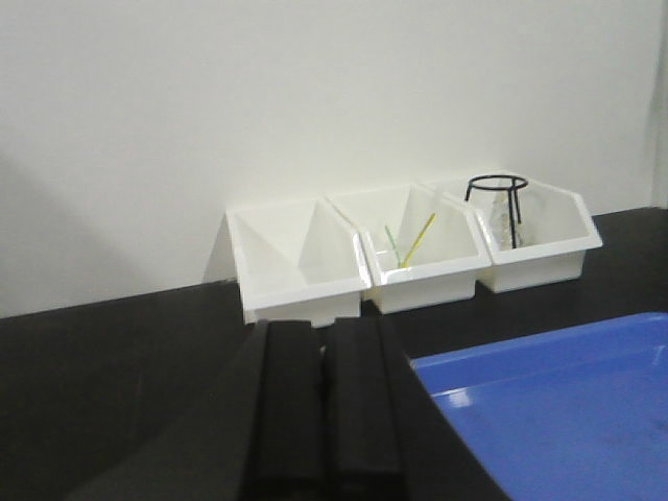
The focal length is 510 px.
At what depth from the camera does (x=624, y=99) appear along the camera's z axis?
887 mm

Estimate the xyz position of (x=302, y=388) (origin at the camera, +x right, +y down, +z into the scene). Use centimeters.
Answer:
(-0.4, 3.1, 10.1)

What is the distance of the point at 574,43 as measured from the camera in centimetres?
83.4

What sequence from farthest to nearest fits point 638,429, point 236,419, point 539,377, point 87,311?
point 87,311 → point 539,377 → point 638,429 → point 236,419

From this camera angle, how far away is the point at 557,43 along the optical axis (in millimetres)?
827

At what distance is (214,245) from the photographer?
787 millimetres

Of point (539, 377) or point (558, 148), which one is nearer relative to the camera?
point (539, 377)

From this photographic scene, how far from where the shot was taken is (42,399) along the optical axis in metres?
0.549

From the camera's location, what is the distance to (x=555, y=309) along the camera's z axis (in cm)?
63.0

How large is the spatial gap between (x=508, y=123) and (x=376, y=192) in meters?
0.252

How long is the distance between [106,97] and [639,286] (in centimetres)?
74.3

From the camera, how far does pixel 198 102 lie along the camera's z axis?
72.1cm

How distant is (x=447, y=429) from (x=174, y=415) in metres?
0.472

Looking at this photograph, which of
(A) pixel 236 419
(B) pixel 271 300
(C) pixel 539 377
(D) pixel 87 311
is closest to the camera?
(A) pixel 236 419

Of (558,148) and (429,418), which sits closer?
(429,418)

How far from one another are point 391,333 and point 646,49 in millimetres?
980

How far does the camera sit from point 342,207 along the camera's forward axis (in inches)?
29.50

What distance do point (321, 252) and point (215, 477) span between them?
0.700 m

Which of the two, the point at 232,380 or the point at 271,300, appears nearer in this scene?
the point at 232,380

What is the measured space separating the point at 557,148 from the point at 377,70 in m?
0.355

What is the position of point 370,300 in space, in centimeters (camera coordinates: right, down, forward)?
(6.2, 9.3, 67.2)

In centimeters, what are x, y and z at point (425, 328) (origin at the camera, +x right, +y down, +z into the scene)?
(12.3, 11.8, 61.5)

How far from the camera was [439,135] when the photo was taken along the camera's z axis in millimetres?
824
